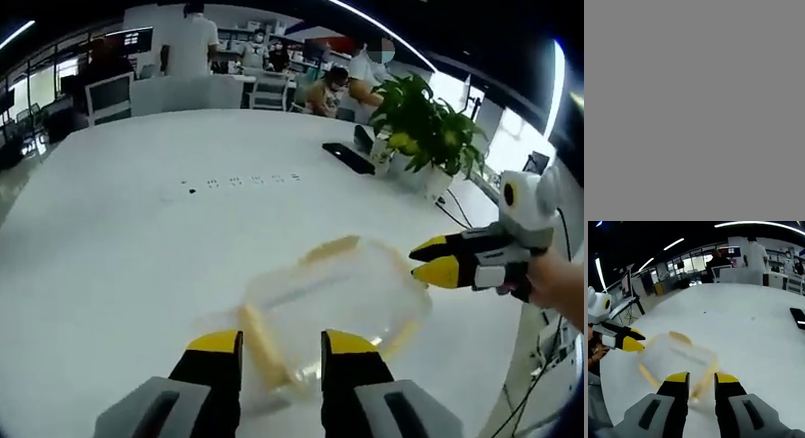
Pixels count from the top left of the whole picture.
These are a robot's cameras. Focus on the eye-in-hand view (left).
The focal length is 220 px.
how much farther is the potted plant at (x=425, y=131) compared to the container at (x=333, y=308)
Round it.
21cm
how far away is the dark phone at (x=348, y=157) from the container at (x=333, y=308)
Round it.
47cm
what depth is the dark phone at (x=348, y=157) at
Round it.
60cm
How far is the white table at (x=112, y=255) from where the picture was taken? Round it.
21cm
